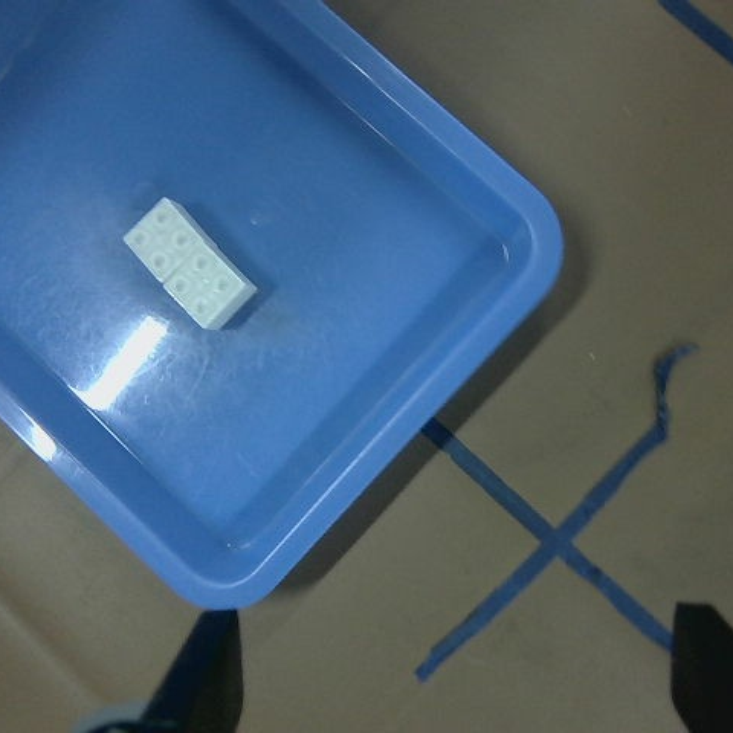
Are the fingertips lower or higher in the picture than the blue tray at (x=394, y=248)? Lower.
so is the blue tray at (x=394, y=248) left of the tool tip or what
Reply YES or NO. YES.
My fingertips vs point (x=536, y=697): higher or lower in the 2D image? Higher.
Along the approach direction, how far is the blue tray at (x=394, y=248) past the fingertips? 22.1 cm.
